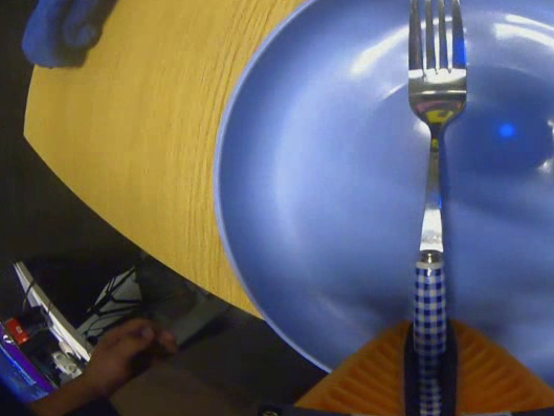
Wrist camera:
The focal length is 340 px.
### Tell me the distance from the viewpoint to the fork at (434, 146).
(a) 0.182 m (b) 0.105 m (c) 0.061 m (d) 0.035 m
b

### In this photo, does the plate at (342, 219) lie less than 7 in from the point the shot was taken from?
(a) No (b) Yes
b

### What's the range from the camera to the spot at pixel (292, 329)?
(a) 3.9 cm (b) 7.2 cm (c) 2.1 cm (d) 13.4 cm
d

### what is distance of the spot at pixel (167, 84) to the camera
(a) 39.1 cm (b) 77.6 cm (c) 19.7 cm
c

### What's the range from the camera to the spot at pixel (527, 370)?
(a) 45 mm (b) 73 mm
b

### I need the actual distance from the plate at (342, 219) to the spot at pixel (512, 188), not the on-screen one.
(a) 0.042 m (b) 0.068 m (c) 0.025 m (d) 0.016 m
b

